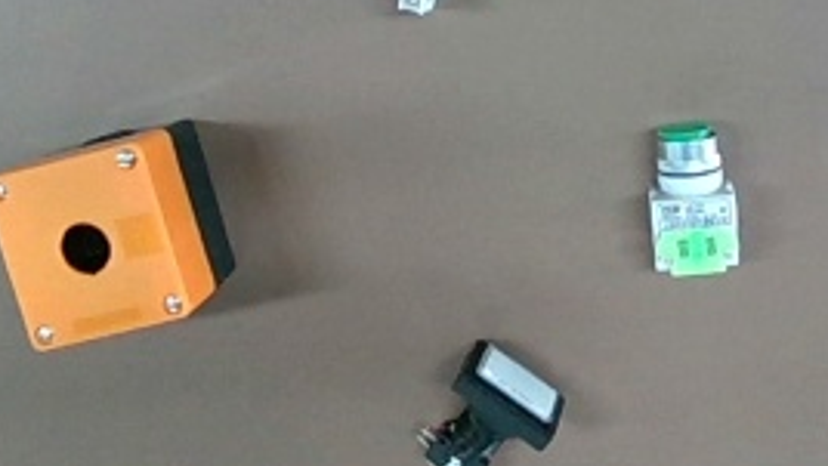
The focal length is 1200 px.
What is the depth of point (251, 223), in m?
0.56
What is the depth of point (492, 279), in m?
0.56
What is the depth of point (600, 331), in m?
0.56
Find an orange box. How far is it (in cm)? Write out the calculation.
Pixel: (109, 229)
Endpoints: (6, 272), (218, 204)
Span in the image = sqrt((218 - 6)^2 + (272 - 204)^2) = 223 px
Actual span ≈ 9.1 cm
Distance from the camera = focal length * actual span / span in the image = 1200 * 9.1 / 223 = 49.0 cm
